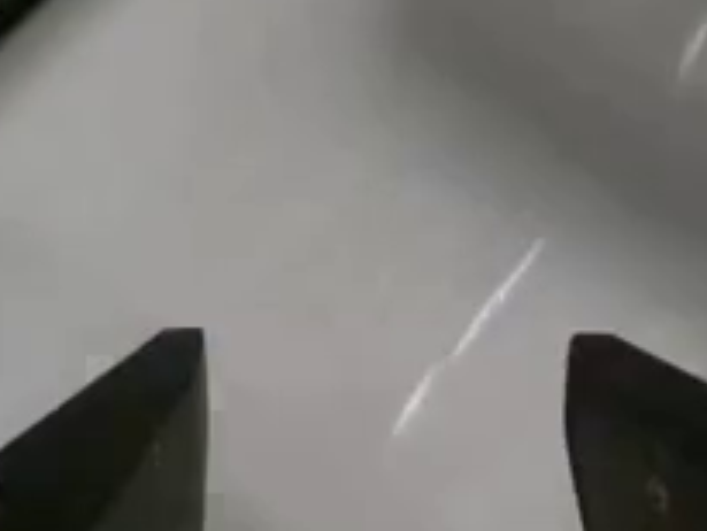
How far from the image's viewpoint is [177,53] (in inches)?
12.44

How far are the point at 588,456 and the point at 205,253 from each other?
0.661ft

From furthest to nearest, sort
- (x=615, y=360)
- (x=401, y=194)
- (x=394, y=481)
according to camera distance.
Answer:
(x=401, y=194) → (x=394, y=481) → (x=615, y=360)

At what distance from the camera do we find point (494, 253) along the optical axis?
0.298 metres

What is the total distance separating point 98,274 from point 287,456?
0.069 meters

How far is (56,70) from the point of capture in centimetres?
31.1

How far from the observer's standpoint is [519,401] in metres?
0.283

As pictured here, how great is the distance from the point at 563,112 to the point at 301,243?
0.077 metres

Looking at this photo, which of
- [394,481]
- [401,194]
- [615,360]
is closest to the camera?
[615,360]

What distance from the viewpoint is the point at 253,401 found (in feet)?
0.916

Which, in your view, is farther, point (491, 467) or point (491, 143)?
point (491, 143)

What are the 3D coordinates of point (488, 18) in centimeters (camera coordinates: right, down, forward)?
(3.7, -6.9, 31.1)

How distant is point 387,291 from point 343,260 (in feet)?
0.047

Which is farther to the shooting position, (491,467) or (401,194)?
(401,194)

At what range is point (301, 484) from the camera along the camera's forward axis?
272mm

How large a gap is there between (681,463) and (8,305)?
231 mm

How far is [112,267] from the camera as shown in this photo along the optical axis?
290 mm

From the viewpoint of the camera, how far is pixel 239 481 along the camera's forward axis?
27.2 cm

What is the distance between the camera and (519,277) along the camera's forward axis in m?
0.295

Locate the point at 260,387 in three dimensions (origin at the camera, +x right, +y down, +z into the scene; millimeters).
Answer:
(-24, 30, 281)

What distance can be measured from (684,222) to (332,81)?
10.3 centimetres

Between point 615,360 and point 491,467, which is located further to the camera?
point 491,467

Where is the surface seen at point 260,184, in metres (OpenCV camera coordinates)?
(-0.026, -0.022, 0.302)
